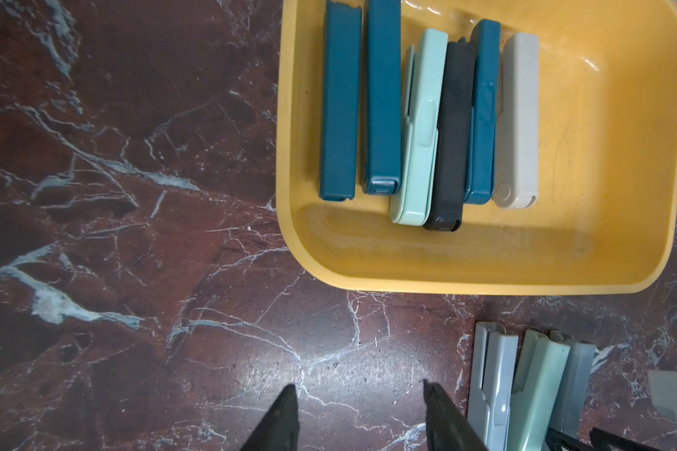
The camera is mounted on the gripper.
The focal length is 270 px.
Operator: Need the left-right offset of the yellow tray located at [603, 261] wrt the fingertips. In inches, please. A rough figure will do. Positive means right.
Robot: +10
Operator: What depth would a depth sensor at the camera report for the yellow tray located at [603, 261]? In inches, please. A rough figure will do.
Robot: 11
